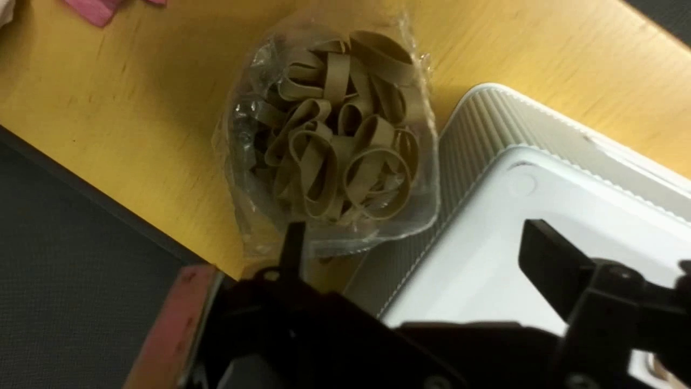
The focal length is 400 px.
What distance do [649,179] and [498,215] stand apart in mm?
143

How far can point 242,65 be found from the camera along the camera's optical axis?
395 mm

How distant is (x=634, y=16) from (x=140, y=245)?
57.8 centimetres

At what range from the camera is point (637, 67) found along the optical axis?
322 mm

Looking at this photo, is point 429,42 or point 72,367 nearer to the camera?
point 429,42

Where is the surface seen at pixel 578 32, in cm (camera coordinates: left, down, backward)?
(-18.9, -13.2, -32.2)

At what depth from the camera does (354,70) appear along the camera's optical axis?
23.7 cm

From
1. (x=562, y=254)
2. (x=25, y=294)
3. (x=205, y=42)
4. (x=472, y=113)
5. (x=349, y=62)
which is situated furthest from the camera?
(x=25, y=294)

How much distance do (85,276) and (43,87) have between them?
25.7 cm

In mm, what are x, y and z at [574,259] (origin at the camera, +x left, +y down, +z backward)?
(-71, 20, -124)

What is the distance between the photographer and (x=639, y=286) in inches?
4.16

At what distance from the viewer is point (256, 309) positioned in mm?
105

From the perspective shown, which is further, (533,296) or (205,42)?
(205,42)

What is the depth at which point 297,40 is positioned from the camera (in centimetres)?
24.0

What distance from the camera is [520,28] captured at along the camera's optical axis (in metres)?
0.330

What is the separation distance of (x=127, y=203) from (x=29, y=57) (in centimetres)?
19.1

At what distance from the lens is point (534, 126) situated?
25.5cm

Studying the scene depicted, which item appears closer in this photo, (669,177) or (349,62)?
(349,62)

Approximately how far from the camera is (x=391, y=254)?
32.8cm

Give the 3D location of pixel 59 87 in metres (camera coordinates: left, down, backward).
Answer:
(0.326, -0.123, -0.452)

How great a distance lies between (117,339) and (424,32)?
23.18 inches

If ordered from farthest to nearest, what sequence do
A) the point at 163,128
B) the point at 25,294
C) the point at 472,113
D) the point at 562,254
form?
the point at 25,294 → the point at 163,128 → the point at 472,113 → the point at 562,254

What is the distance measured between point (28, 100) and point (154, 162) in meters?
0.169
